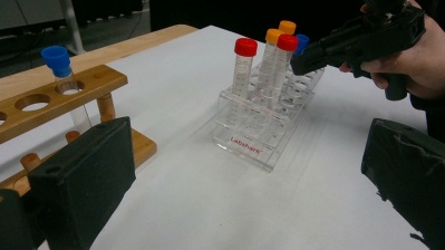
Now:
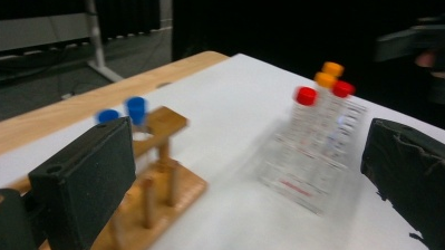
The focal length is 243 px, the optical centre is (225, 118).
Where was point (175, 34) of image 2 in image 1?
[152, 12]
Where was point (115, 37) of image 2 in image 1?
[95, 20]
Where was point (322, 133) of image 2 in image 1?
[271, 89]
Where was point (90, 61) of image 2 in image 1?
[69, 45]
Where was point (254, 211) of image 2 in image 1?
[204, 169]
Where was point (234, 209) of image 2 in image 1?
[183, 168]
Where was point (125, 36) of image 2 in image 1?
[105, 18]
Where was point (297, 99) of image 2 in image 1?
[238, 51]
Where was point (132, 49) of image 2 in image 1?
[112, 32]
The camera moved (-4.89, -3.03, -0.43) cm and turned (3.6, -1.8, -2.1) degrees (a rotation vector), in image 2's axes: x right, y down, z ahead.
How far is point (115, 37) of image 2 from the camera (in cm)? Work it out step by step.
Match in image 1: (95, 20)
Lens distortion: small
Without the rotation = (95, 20) rotated by (-3.6, 1.8, 2.1) degrees = (111, 34)
Disparity in x = 111 - 115 = -4 px, too small to triangulate
Depth ≈ 223.0 cm
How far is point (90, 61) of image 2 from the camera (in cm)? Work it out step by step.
Match in image 1: (69, 45)
Lens distortion: small
Without the rotation = (69, 45) rotated by (-3.6, 1.8, 2.1) degrees = (84, 57)
Disparity in x = 84 - 90 = -6 px, too small to triangulate
Depth ≈ 179.3 cm
